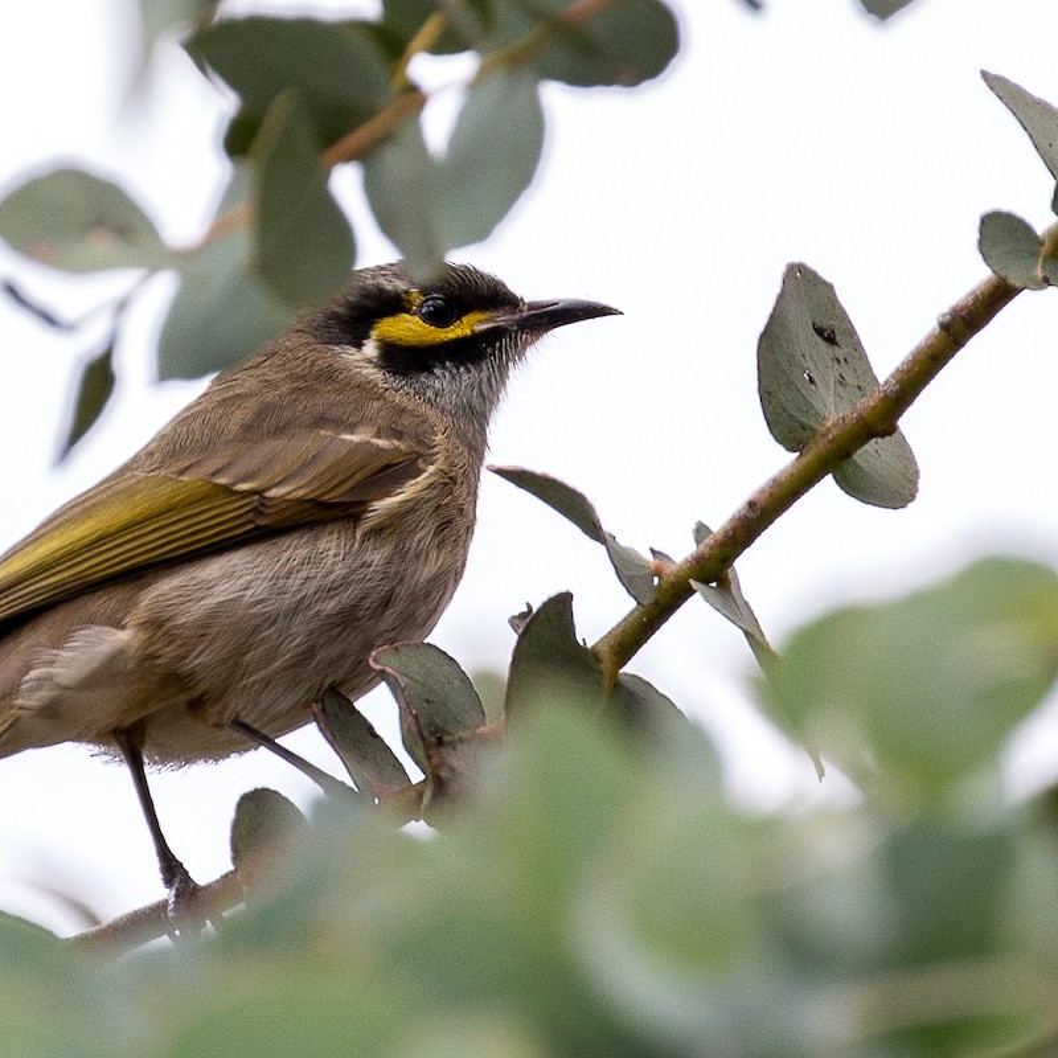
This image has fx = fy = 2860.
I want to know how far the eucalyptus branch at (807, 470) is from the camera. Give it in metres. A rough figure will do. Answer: roughly 0.47 m
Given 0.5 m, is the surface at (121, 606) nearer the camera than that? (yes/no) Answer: no
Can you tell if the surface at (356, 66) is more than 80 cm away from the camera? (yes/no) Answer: no
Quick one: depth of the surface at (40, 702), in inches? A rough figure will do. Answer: roughly 26 in
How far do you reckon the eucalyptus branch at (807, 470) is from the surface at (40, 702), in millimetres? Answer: roughly 243 mm
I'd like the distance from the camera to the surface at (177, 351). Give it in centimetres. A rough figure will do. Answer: roughly 40 cm
